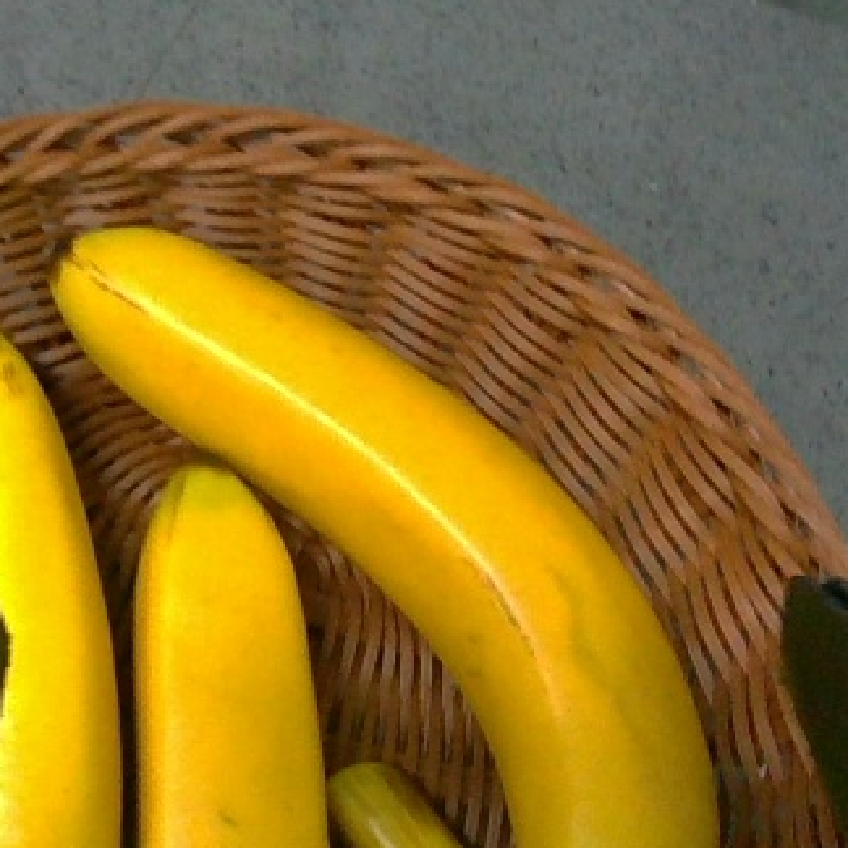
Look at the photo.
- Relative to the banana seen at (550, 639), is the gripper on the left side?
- Yes.
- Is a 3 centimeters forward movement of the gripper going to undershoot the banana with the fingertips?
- Yes.
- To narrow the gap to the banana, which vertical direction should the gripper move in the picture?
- Down.
